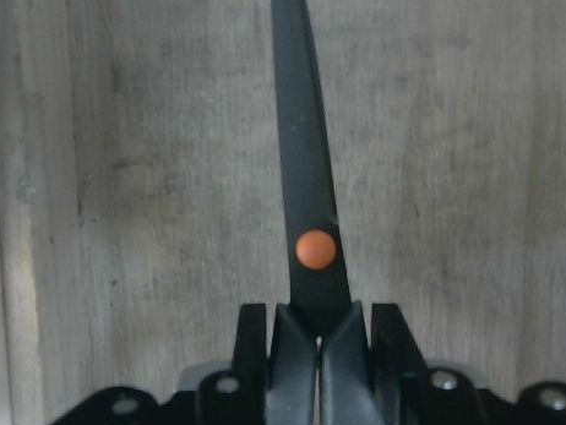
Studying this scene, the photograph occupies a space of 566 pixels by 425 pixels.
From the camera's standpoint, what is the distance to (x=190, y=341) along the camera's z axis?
20.5 centimetres

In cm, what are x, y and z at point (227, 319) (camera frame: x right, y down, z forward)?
(-2.0, 3.8, 20.3)

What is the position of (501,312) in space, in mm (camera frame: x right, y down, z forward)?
(77, 35, 203)

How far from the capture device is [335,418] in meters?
0.14

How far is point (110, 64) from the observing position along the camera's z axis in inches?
7.60

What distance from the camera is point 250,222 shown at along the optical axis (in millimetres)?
199

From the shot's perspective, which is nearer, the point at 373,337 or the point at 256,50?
the point at 373,337

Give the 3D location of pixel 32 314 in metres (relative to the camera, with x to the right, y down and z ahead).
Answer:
(-0.072, 0.029, 0.164)

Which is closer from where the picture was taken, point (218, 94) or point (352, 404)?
point (352, 404)

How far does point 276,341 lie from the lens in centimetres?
14.4

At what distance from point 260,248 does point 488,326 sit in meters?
0.09

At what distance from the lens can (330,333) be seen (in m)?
0.14

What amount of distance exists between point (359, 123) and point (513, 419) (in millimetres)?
113

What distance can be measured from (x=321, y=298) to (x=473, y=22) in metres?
0.11

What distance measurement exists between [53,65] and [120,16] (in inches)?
1.15

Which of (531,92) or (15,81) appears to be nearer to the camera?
(15,81)

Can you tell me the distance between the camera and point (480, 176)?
0.646 feet

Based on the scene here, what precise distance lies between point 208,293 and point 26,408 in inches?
2.61

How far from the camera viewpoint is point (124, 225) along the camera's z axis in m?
0.20

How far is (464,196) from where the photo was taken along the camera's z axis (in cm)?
19.8

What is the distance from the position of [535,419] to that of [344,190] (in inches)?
4.25
